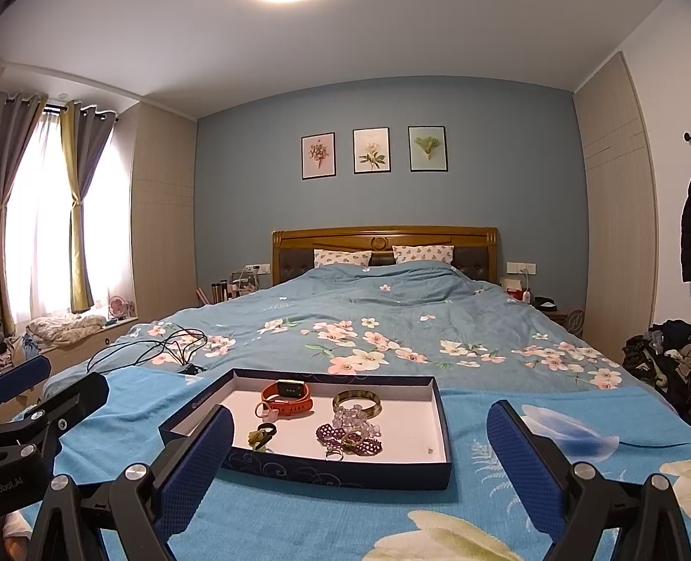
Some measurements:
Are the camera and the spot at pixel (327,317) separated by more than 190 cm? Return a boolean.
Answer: false
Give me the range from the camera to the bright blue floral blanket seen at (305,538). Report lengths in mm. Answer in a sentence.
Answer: The camera is separated from the bright blue floral blanket seen at (305,538) by 170 mm.
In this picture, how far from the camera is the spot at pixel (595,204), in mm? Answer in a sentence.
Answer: The spot at pixel (595,204) appears at a camera distance of 1859 mm.
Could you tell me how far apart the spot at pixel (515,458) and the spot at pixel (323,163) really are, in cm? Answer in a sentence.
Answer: A string stretched from the spot at pixel (515,458) to the spot at pixel (323,163) would measure 266.1 cm.
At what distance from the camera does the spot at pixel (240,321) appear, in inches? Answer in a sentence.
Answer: The estimated depth of the spot at pixel (240,321) from the camera is 47.6 in.
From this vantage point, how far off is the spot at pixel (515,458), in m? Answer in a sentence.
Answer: Looking through the camera, the spot at pixel (515,458) is about 0.073 m away.
